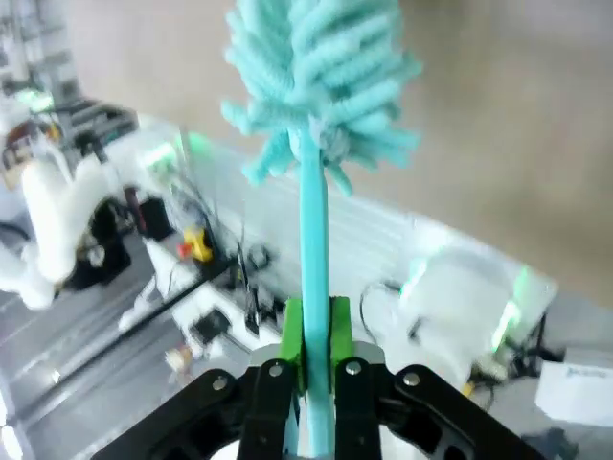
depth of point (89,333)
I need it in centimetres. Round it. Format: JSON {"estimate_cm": 301}
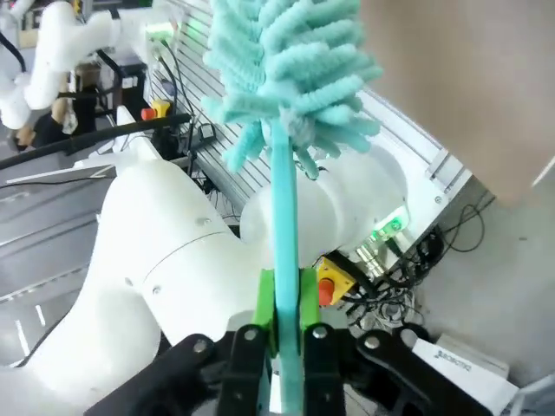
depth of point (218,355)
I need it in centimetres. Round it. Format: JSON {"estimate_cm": 9}
